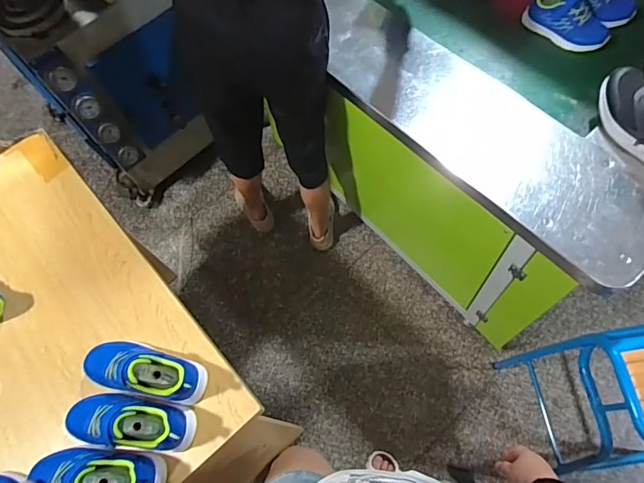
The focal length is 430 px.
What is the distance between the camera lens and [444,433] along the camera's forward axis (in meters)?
1.306

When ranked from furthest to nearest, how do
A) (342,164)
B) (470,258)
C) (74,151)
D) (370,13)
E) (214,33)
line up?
(74,151), (342,164), (470,258), (370,13), (214,33)

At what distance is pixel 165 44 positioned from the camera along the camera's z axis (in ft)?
4.551

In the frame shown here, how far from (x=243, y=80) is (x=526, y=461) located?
95.2cm

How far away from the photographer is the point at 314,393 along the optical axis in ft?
4.592

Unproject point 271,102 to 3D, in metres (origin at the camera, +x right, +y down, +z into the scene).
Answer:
(-0.119, -0.334, 1.068)

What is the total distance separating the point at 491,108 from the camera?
0.954 meters

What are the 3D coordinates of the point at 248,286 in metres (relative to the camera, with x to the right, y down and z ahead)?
(-0.268, 0.167, 1.588)

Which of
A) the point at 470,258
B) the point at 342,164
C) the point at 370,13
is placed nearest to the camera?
the point at 370,13

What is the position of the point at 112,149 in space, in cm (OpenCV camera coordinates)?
(-70.4, -30.7, 150.6)

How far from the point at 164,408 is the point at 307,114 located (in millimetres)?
735

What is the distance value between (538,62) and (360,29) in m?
0.434

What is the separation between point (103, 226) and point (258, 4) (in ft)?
1.770

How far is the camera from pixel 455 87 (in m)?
0.982

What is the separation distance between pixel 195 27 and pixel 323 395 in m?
1.089

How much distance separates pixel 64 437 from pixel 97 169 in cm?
146.9

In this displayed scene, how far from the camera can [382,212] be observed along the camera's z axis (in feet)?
4.756

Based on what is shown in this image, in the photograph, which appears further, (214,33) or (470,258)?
(470,258)

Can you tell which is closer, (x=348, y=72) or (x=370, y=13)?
(x=348, y=72)

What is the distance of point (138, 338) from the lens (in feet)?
2.481

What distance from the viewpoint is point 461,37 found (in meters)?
1.106

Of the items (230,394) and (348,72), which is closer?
(230,394)

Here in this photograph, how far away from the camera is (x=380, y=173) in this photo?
130.8cm
